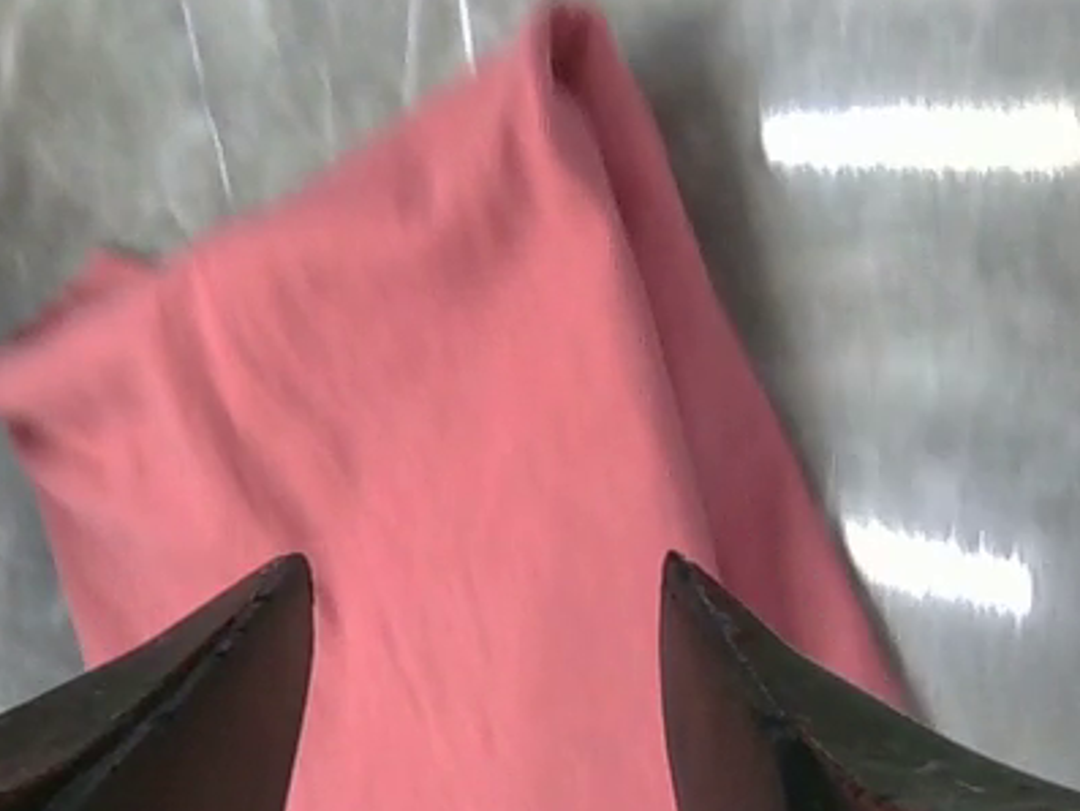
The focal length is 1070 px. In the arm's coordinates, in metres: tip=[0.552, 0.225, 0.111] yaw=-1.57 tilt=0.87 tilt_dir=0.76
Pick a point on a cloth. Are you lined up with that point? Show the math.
Cloth: at (452, 374)
Going straight down, the gripper lands at: (724, 470)
Offset right in the picture ≈ -0.062 m
Offset up in the picture ≈ 0.010 m
Picture right, in the arm's axes = (cos(yaw), sin(yaw)) = (cos(-1.57), sin(-1.57)) = (0.001, -1.000)
Picture up, in the arm's axes = (-sin(yaw), cos(yaw)) = (1.000, 0.001)
Move = offset right × picture right + offset up × picture up = -0.062 × (0.001, -1.000) + 0.010 × (1.000, 0.001) = (0.010, 0.062) m
New position = tip + move = (0.552, 0.225) + (0.010, 0.062) = (0.562, 0.287) m
Distance to move = √(0.010² + 0.062²) = 0.063 m
Lined up (within 0.02 m)? 0.063 ≥ 0.02, so no
